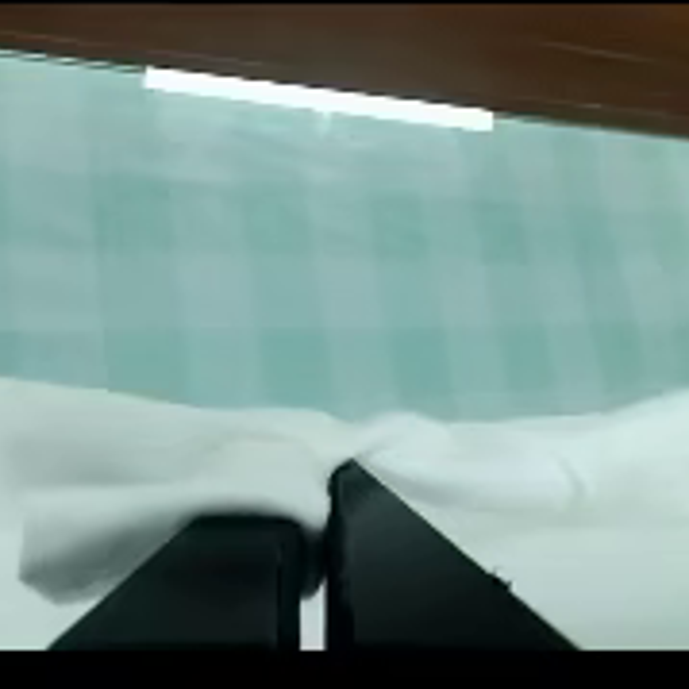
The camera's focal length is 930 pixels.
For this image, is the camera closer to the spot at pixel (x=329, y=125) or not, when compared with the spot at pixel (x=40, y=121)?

nope

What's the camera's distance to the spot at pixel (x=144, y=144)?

Roughly 45.4 cm from the viewpoint.

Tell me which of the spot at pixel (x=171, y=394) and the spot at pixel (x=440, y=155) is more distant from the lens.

The spot at pixel (x=440, y=155), I'd say.

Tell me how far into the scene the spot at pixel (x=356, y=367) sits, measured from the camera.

About 47.9 cm from the camera.

